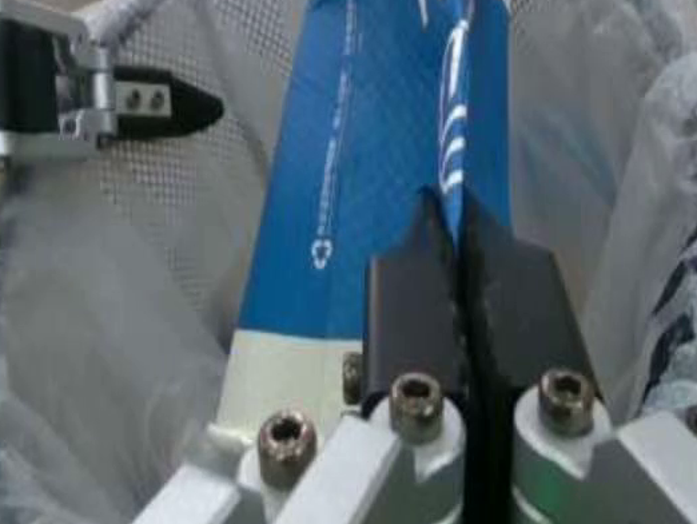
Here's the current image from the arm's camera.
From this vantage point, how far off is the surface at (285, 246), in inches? 6.3 inches
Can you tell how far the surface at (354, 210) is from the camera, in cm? 14.9 centimeters
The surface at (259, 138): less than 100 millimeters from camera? no
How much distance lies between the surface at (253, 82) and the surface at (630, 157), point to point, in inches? 6.2 inches
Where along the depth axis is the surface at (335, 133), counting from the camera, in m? 0.157 meters
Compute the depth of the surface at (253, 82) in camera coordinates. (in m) 0.283 meters
